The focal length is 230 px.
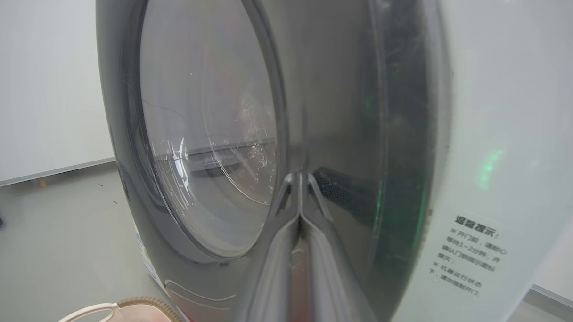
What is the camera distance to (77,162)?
872 millimetres

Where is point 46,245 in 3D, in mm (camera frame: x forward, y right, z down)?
(653, -700, 247)

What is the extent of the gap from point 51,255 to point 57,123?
1.495 ft

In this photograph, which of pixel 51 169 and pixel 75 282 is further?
pixel 51 169

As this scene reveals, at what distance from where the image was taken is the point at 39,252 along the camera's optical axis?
0.63 metres

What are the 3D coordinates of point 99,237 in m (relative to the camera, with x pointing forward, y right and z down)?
(0.714, -0.585, 0.237)

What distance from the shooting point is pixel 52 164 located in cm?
81.6

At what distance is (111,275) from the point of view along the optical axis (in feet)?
1.96

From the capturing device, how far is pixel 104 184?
3.269 ft

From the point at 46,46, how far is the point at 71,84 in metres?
0.13

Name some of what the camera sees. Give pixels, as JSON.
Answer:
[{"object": "printed label", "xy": [470, 253]}]

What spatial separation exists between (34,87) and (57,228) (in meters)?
0.46

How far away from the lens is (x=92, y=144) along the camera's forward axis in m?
0.89

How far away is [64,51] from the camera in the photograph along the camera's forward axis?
0.74 meters

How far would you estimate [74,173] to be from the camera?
104.5 centimetres

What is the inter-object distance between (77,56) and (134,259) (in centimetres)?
71.1

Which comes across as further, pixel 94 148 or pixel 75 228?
pixel 94 148

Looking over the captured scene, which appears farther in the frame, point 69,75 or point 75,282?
point 69,75
